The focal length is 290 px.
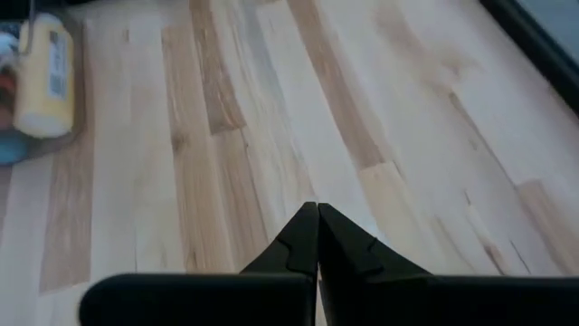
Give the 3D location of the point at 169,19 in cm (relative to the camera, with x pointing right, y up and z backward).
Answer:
(-16.6, 20.2, -40.5)

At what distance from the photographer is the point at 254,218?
0.275 meters

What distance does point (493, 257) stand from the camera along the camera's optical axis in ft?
0.795

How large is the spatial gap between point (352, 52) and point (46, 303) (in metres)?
0.399

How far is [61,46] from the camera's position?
35.0cm

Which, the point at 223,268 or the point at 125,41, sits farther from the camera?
the point at 125,41

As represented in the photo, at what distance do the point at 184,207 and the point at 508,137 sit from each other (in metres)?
0.325

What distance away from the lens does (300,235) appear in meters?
0.077

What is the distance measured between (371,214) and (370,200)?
0.042ft

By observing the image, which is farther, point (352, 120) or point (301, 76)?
point (301, 76)

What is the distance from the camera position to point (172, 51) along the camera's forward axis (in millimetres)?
379

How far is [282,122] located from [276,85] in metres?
0.051

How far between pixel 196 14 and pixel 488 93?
37.7cm

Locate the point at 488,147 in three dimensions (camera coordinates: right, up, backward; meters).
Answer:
(0.194, 0.017, -0.284)

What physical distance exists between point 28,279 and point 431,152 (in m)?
0.399

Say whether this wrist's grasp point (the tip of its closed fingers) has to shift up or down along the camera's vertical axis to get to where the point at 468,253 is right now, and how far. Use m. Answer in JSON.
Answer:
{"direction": "down", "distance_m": 0.056}

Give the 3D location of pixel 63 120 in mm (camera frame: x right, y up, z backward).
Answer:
(-244, 47, -315)

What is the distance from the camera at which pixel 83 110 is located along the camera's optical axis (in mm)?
350

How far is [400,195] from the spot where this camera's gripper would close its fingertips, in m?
0.187

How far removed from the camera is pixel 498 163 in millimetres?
276

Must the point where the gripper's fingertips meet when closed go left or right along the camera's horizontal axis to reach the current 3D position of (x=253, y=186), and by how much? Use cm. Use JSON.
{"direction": "left", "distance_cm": 4.5}

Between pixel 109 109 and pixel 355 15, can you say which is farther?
pixel 355 15

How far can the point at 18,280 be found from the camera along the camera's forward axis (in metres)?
0.271

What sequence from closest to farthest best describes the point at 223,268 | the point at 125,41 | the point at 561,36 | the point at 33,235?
the point at 223,268 → the point at 33,235 → the point at 561,36 → the point at 125,41

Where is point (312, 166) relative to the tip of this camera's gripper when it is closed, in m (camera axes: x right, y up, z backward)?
(0.012, 0.017, -0.183)

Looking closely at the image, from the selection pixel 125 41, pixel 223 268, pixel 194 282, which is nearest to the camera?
pixel 194 282

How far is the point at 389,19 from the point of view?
0.367 meters
